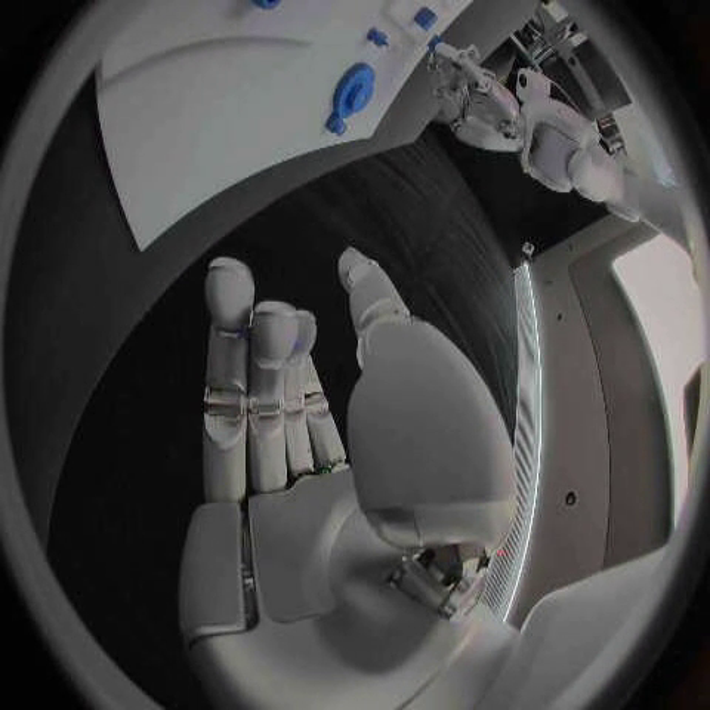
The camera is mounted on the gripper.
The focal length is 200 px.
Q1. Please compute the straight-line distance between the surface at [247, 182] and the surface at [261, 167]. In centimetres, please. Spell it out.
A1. Two centimetres.

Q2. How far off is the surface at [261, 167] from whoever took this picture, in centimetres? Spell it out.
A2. Sixteen centimetres.

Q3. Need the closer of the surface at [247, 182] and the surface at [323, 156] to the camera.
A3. The surface at [247, 182].

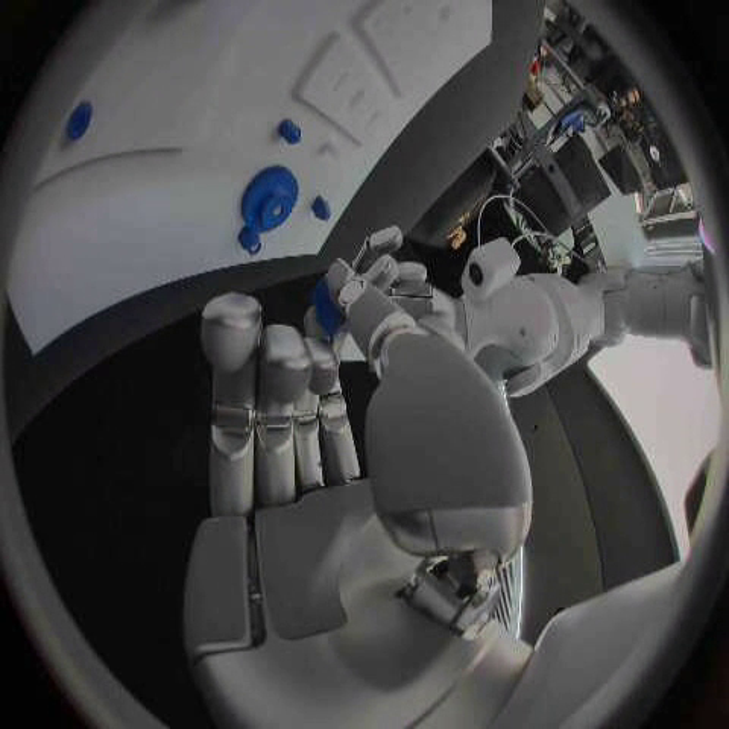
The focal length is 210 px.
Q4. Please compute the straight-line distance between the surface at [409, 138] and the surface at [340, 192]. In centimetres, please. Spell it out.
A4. Thirteen centimetres.

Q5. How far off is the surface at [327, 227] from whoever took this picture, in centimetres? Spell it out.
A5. Twenty-nine centimetres.

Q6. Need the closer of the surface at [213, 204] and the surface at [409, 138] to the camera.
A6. The surface at [213, 204].

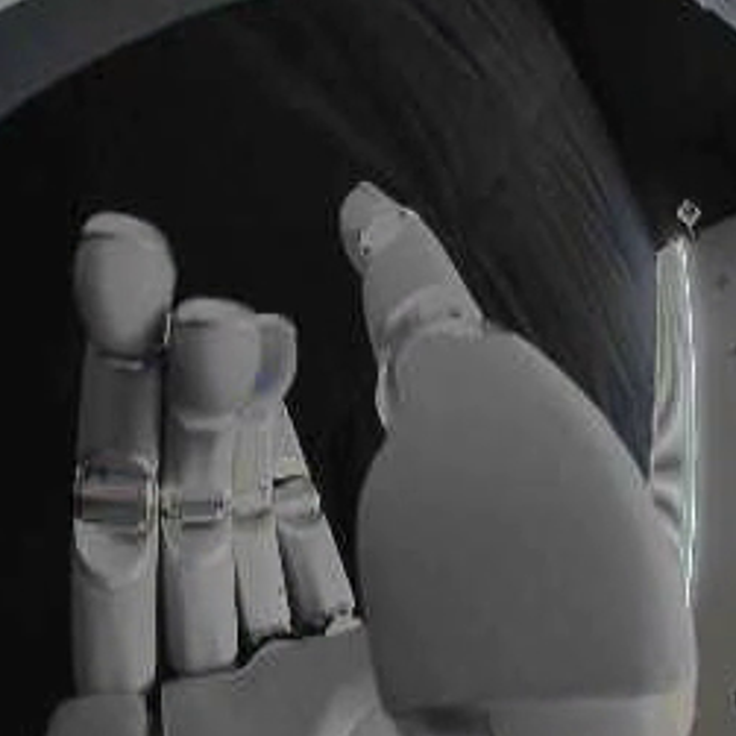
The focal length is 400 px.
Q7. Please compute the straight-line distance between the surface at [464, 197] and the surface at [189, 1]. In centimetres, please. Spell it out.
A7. Ninety-eight centimetres.

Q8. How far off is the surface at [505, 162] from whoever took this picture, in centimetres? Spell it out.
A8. One hundred twenty-nine centimetres.

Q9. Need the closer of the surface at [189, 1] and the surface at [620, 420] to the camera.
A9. The surface at [189, 1].

